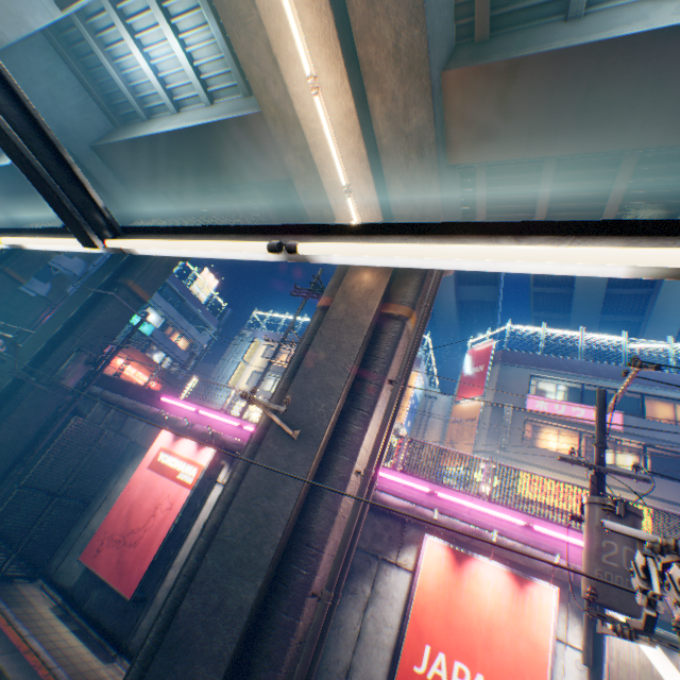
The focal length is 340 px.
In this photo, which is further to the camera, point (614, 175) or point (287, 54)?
point (614, 175)

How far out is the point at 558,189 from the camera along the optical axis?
10188 millimetres

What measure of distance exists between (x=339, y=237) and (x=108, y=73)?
16.1 metres

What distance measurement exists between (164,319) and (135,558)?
33.3 m

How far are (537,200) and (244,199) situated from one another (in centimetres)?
1175

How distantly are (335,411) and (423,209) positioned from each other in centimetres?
599

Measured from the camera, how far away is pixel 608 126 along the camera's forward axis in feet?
23.3

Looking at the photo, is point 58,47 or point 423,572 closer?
point 423,572

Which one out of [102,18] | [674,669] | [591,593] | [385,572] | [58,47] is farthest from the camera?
[58,47]

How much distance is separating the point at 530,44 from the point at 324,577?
1199 cm

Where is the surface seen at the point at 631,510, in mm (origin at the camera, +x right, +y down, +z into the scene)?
(4916, 2874, 5730)

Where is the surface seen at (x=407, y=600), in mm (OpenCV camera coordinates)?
(1592, 6155, 8023)

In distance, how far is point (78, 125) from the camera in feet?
43.4

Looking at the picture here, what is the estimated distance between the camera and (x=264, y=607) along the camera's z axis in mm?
6805

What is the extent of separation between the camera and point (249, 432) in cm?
1245

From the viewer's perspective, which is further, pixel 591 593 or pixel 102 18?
pixel 102 18

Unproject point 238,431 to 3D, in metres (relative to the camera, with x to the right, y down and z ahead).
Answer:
(-3.77, 3.41, 12.62)

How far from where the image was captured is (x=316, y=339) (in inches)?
393

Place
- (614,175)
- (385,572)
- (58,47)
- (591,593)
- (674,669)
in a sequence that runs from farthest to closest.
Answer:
(58,47), (614,175), (385,572), (674,669), (591,593)

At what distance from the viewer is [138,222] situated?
1579cm

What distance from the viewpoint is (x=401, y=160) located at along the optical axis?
852 centimetres

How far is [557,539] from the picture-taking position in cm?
809

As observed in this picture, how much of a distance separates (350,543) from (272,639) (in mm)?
2265
